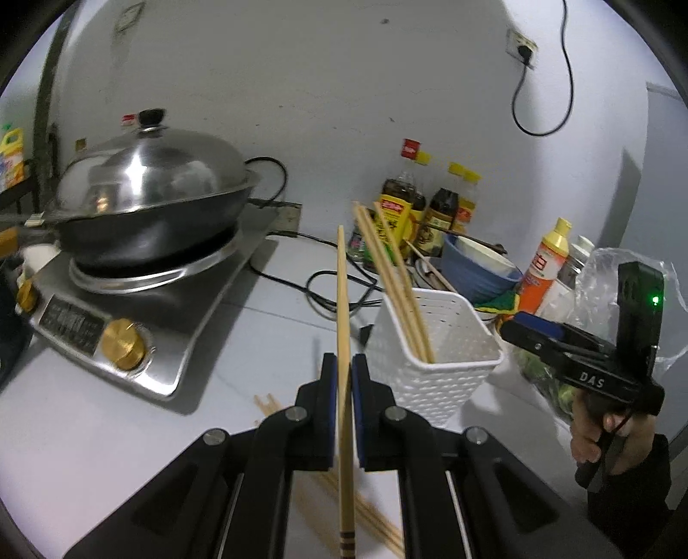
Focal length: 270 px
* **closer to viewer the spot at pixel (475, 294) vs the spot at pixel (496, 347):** spot at pixel (496, 347)
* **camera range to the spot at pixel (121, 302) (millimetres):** 203
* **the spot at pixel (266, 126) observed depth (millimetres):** 456
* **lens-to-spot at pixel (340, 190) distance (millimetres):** 543
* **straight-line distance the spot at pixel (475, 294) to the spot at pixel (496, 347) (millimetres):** 220
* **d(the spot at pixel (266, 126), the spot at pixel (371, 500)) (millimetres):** 626
